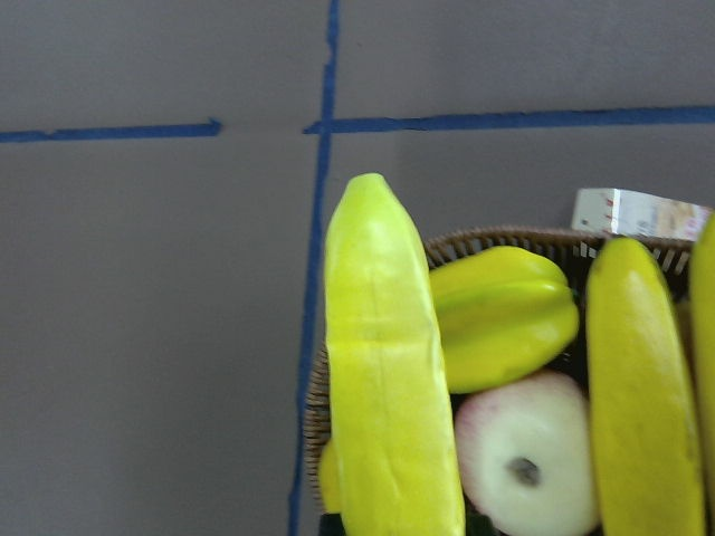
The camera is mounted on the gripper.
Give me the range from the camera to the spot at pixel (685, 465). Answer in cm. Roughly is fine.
17 cm, roughly.
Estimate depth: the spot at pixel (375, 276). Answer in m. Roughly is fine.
I'd estimate 0.14 m.
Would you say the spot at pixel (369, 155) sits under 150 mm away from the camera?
no
